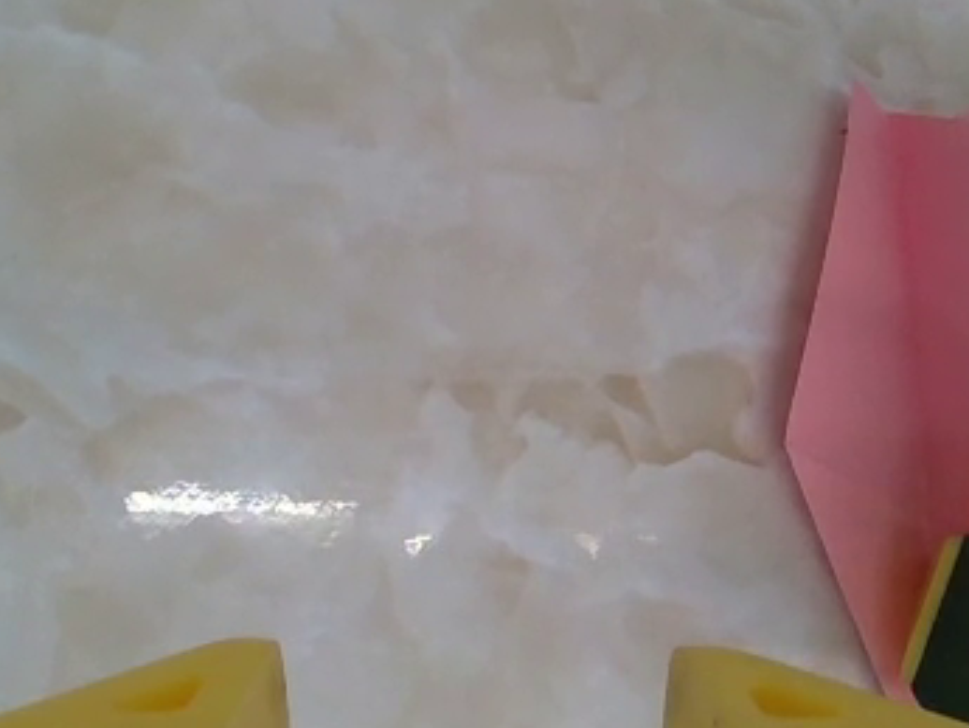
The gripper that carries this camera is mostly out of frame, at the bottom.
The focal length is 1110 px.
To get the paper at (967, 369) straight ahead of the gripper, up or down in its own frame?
down
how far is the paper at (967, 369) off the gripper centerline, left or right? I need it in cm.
right: 12.4cm
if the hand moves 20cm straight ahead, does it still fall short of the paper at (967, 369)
no
